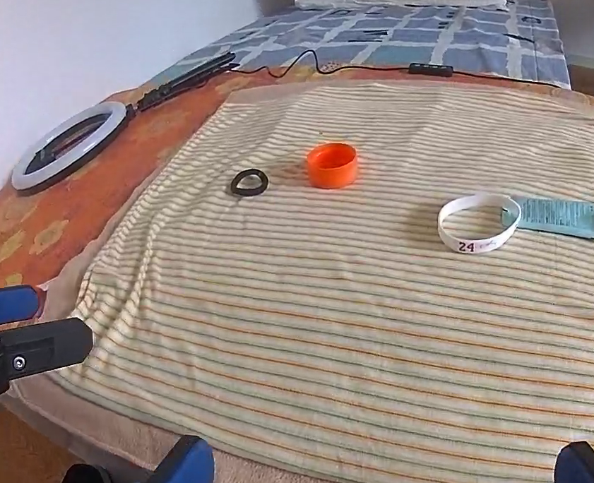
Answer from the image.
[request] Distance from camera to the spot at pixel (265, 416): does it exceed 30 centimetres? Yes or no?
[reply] no
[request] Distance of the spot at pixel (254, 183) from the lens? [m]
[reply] The camera is 0.425 metres from the spot at pixel (254, 183).
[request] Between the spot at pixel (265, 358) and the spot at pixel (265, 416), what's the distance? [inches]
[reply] It comes to 1.7 inches.
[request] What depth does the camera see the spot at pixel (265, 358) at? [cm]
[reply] Maybe 27.3 centimetres.
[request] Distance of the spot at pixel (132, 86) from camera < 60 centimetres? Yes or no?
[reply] no
